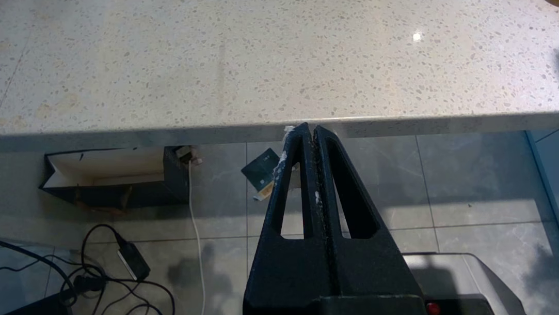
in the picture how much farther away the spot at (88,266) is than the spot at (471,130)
about 805 mm
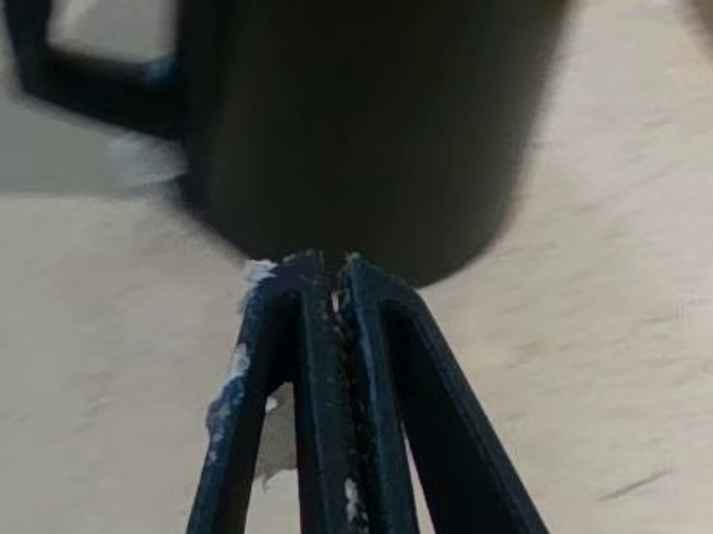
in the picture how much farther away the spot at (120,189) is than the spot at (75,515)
about 68 mm
